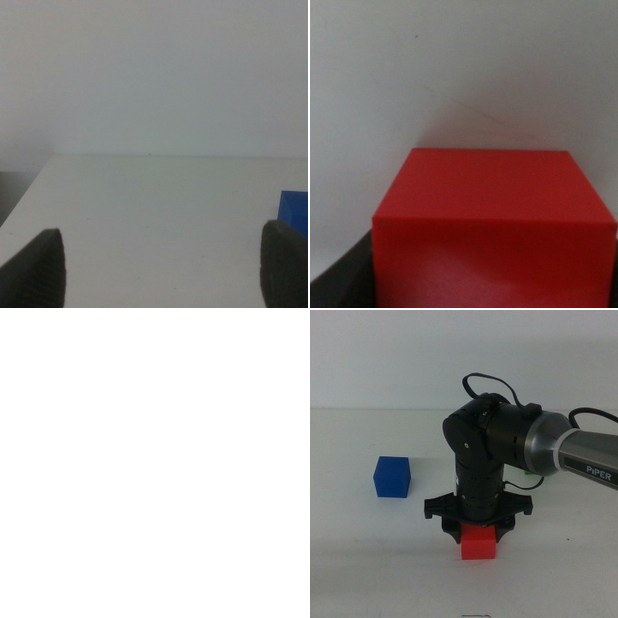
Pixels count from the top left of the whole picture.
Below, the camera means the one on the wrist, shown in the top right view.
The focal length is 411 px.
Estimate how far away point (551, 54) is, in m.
0.125
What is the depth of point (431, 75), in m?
0.126
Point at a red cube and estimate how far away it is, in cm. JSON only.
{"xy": [493, 218], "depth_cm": 8.8}
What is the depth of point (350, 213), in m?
0.136
